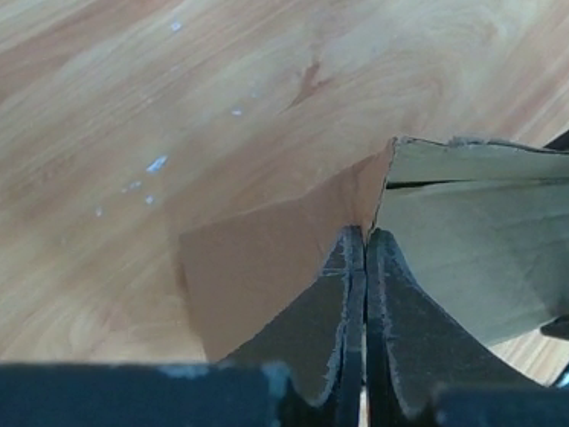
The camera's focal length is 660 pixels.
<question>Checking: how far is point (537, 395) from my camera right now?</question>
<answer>3.2 cm</answer>
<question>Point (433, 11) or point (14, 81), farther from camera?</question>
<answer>Point (433, 11)</answer>
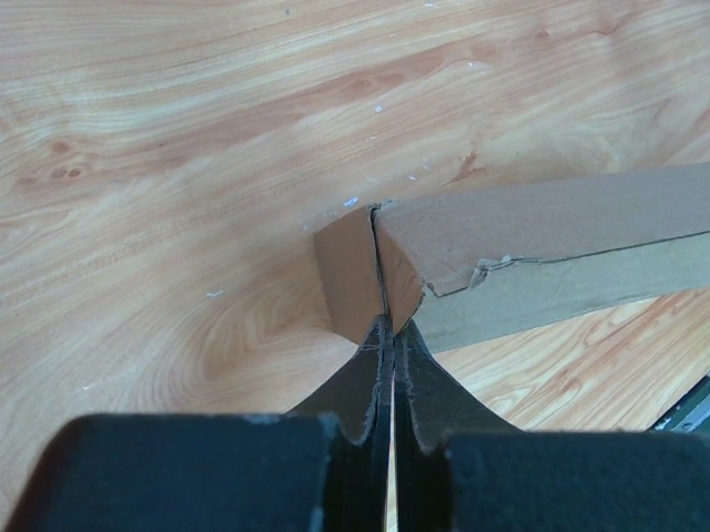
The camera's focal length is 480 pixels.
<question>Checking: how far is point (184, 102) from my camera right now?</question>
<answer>22.4 cm</answer>
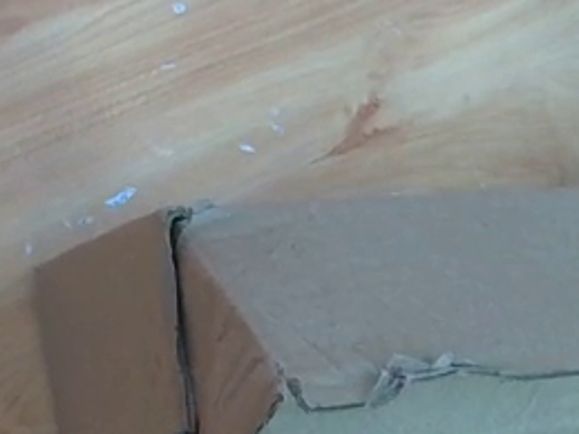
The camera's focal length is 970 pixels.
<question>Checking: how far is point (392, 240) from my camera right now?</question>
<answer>16.1 cm</answer>
